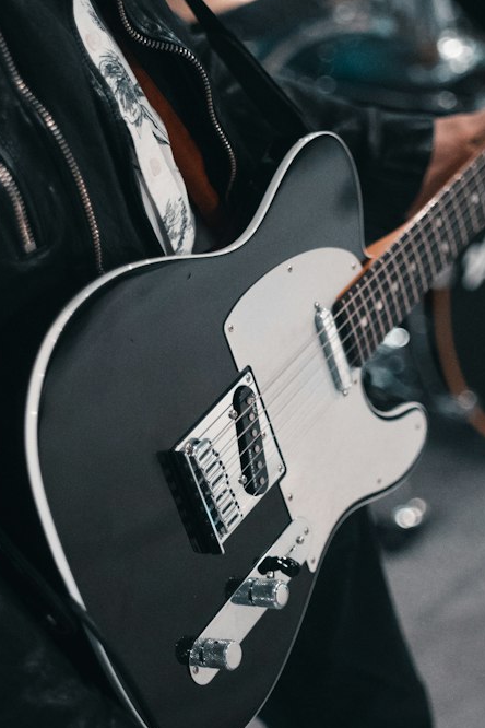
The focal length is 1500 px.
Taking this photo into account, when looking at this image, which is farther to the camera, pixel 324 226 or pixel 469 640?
pixel 469 640

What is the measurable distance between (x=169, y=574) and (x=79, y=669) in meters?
0.08

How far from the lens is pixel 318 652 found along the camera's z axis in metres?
1.22

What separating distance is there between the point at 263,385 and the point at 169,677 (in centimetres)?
22

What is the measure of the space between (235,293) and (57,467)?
8.8 inches

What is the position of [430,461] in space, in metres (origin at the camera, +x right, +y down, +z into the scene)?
(0.32, 0.17, 2.53)

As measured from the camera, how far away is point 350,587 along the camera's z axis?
48.3 inches

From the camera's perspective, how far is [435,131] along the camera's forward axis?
1.38 m

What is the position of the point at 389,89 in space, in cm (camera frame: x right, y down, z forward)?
(24, -45, 245)

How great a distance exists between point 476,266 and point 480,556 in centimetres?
44

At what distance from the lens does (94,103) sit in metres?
0.97

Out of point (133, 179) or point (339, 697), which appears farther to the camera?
point (339, 697)

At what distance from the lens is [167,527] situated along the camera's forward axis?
1.02 m

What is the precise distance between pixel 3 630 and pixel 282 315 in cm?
34

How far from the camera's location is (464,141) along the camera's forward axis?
1403 millimetres

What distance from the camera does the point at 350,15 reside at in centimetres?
272

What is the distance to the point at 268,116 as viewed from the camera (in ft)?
3.96

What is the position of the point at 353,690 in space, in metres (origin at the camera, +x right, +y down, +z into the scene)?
(0.09, 0.27, 1.24)

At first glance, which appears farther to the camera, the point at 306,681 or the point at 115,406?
the point at 306,681

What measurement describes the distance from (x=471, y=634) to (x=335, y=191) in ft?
3.56

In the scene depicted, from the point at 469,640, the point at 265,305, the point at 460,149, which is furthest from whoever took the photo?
the point at 469,640

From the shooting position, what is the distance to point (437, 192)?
4.53 ft

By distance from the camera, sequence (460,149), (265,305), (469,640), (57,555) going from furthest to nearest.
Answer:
(469,640) > (460,149) > (265,305) > (57,555)
